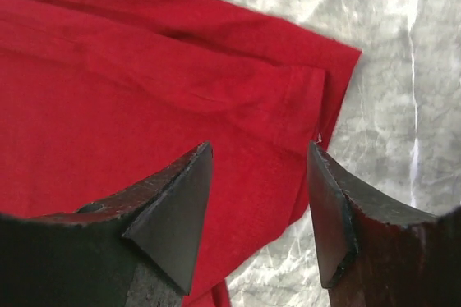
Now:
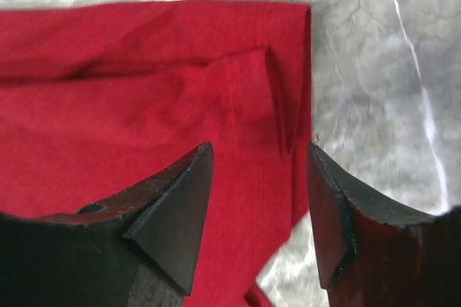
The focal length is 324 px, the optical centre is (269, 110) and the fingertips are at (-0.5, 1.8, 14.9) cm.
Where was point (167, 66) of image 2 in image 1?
[245, 56]
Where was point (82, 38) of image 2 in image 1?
[182, 14]
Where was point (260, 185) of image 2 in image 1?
[276, 176]
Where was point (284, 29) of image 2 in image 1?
[341, 61]
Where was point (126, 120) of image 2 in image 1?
[198, 82]
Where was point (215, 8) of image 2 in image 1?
[297, 31]
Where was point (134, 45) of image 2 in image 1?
[224, 34]
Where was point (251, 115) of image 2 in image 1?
[298, 111]
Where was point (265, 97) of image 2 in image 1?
[314, 102]
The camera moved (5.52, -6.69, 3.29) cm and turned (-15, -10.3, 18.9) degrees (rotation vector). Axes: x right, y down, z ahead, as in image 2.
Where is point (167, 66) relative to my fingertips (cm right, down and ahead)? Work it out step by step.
Match in image 1: (245, 56)
Lens distortion: small
Without the rotation = (245, 56) rotated by (15, 10.3, -18.9) degrees = (271, -34)
Parallax in x = 271 - 167 = 104 px
Pixels from centre = 271 - 269 = 2 px
Depth = (focal length * move right - pixels from centre * move ahead) / parallax = (324 * 5.52 - 2 * 3.29) / 104 = (1788.48 - 6.58) / 104 = 1781.9 / 104 = 17.1 cm
Right of the camera = (x - centre x) * depth / focal length = (167 - 269) * 17.1 / 324 = -5.4 cm
Down from the camera = (y - centre y) * depth / focal length = (66 - 110) * 17.1 / 324 = -2.3 cm
From the fingertips = (right, down, depth) - fingertips = (-5.4, -2.3, 17.1) - (-0.5, 1.8, 14.9) = (-4.9, -4.1, 2.2) cm
Between the fingers? no
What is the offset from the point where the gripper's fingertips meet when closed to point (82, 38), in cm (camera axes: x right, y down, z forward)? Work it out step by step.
Match in image 1: (182, 14)
Lens distortion: small
Without the rotation = (182, 14) rotated by (15, 10.3, -18.9) degrees = (193, -53)
Parallax in x = 193 - 82 = 111 px
Pixels from centre = 193 - 269 = -76 px
Depth = (focal length * move right - pixels from centre * move ahead) / parallax = (324 * 5.52 - (-76) * 3.29) / 111 = (1788.48 - (-250.04)) / 111 = 2038.52 / 111 = 18.4 cm
Right of the camera = (x - centre x) * depth / focal length = (82 - 269) * 18.4 / 324 = -10.6 cm
Down from the camera = (y - centre y) * depth / focal length = (38 - 110) * 18.4 / 324 = -4.1 cm
From the fingertips = (right, down, depth) - fingertips = (-10.6, -4.1, 18.4) - (-0.5, 1.8, 14.9) = (-10.1, -5.9, 3.5) cm
Between the fingers? no
